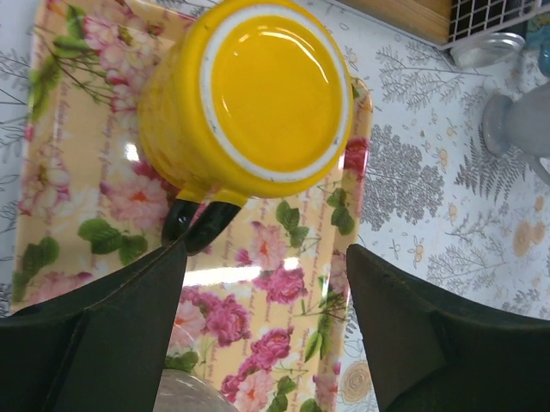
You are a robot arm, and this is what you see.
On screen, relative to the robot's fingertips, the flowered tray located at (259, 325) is lower.
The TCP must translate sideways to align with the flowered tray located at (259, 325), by 5 millimeters to the left.
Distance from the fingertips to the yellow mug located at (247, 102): 63 millimeters.
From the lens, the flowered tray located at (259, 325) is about 238 millimeters away.
